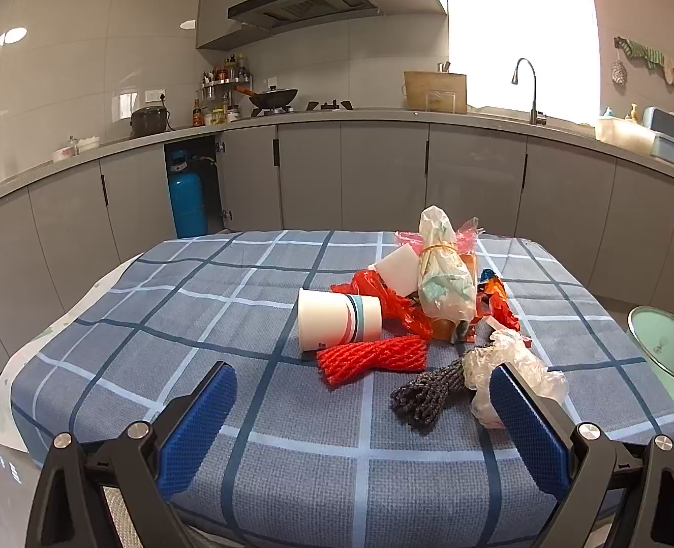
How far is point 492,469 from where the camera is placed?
193mm

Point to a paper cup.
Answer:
[339,319]

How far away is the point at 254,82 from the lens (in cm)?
209.5

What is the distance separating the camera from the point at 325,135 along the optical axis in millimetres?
1456

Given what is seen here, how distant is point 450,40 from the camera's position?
1.39 meters

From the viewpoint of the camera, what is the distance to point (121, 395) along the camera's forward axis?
26.5 centimetres

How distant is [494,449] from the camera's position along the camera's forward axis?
0.688 ft

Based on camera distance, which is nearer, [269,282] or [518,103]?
[269,282]

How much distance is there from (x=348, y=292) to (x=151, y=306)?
306mm

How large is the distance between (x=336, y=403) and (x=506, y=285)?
34.0 cm

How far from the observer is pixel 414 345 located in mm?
305

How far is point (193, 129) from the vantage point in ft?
5.06

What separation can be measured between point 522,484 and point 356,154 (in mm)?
1458

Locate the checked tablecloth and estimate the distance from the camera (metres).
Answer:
(311, 478), 0.206 metres

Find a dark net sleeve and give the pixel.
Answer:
(425, 394)

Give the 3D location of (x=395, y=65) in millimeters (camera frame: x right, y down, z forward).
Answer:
(337, -1296, 1610)

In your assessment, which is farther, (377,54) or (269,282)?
(377,54)

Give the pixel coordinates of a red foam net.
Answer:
[372,358]

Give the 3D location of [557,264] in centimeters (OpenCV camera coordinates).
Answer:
(44.2, -2.0, 51.8)

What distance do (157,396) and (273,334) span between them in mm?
161

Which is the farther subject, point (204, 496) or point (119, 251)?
point (119, 251)
